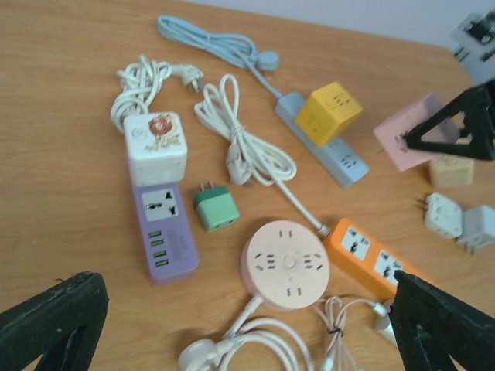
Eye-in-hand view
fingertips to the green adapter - 25.9 cm
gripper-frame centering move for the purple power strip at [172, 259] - 7.6 cm left, 13.0 cm down
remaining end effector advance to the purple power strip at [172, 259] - 16.9 cm
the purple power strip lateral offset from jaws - 7.6 cm left
